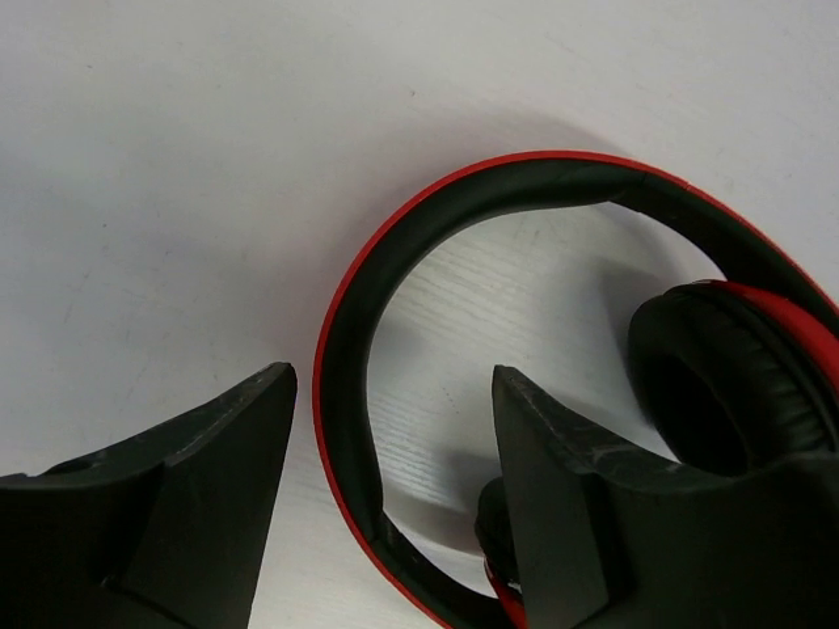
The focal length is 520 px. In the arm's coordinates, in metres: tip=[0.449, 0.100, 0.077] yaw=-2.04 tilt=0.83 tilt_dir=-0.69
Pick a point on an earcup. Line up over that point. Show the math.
Earcup: pixel (736, 396)
Spot straight below the gripper: (366, 351)
Error right in the image: about 0.106 m
Error up in the image: about -0.008 m
Image right, in the arm's axes = (cos(yaw), sin(yaw)) = (cos(-2.04), sin(-2.04)) = (-0.452, -0.892)
Image up, in the arm's axes = (-sin(yaw), cos(yaw)) = (0.892, -0.452)
Move = error right * image right + error up * image up = 0.106 * (-0.452, -0.892) + (-0.008) * (0.892, -0.452) = (-0.055, -0.091) m
Target = tip + move = (0.449, 0.100) + (-0.055, -0.091) = (0.394, 0.009) m
Length of the move = sqrt((-0.055)^2 + (-0.091)^2) = 0.106 m
Lined up before the move (within 0.02 m)? 0.106 >= 0.02, so no
